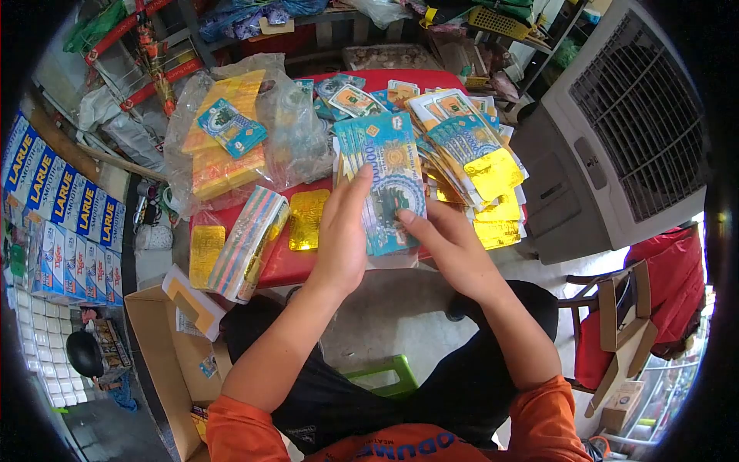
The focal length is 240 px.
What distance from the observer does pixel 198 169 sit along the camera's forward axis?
11.86 inches

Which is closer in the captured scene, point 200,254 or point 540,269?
point 200,254

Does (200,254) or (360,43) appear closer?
(200,254)

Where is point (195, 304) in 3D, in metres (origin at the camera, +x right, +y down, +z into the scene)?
(-0.433, 0.190, 0.485)

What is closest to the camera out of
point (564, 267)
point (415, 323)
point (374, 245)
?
point (374, 245)

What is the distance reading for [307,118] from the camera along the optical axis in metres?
0.362

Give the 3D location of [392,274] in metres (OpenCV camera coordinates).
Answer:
(0.107, 0.144, 0.790)

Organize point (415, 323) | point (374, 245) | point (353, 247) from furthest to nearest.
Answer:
point (415, 323)
point (374, 245)
point (353, 247)

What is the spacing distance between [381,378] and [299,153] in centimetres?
75.3

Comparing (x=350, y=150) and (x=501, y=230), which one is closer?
(x=350, y=150)

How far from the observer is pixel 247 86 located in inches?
13.99

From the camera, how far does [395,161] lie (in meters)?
0.236

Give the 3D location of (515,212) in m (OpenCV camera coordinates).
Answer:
(0.264, -0.033, 0.342)

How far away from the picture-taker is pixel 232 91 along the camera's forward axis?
13.75 inches

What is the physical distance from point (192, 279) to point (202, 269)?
0.026 meters

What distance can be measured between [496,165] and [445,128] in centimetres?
10.0

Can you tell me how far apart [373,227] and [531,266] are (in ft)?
3.149

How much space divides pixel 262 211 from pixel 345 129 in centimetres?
15.0

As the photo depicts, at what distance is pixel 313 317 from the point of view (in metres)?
0.226

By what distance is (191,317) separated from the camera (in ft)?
1.576

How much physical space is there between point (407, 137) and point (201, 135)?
1.134 feet

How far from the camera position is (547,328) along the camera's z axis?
33.5 centimetres

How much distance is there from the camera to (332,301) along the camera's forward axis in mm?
231
